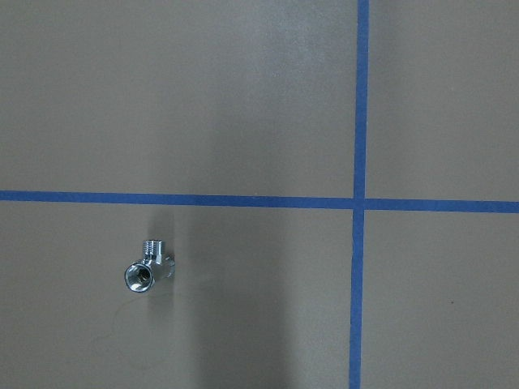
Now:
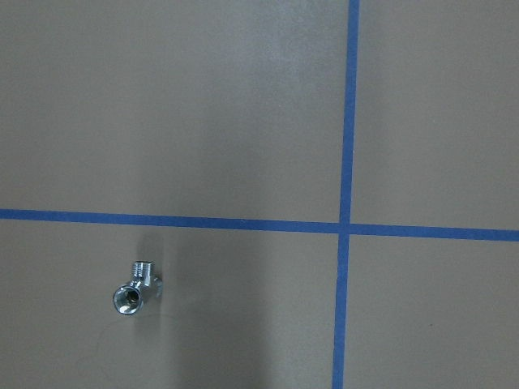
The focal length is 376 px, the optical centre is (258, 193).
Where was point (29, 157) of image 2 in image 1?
[38, 138]
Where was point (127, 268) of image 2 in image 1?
[138, 247]
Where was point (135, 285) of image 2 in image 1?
[146, 263]
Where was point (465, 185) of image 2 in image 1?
[487, 155]
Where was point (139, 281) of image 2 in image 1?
[150, 259]
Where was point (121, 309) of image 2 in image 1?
[132, 287]
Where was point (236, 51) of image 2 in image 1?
[244, 23]
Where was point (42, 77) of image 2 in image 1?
[49, 57]
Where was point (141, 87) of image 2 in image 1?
[148, 64]
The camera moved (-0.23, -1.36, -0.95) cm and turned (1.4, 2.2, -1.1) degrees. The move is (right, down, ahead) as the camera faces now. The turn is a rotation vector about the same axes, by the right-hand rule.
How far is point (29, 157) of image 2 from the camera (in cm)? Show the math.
Match in image 1: (38, 138)
Lens distortion: small
Without the rotation = (38, 138) rotated by (-1.4, -2.2, 1.1) degrees = (20, 142)
Shift in y = 142 - 157 = -15 px
Pixels from centre = 142 - 193 = -51 px
Depth = (focal length × move down - pixels from centre × move ahead) / shift = (376 × (-1.36) - (-51) × (-0.95)) / (-15) = (-511.36 - 48.45) / (-15) = -559.81 / (-15) = 37.3 cm
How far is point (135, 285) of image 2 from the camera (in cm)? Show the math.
Match in image 1: (146, 263)
Lens distortion: small
Without the rotation = (146, 263) rotated by (-1.4, -2.2, 1.1) degrees = (128, 271)
Shift in y = 271 - 285 = -14 px
Pixels from centre = 271 - 193 = 78 px
Depth = (focal length × move down - pixels from centre × move ahead) / shift = (376 × (-1.36) - 78 × (-0.95)) / (-14) = (-511.36 - (-74.1)) / (-14) = -437.26 / (-14) = 31.2 cm
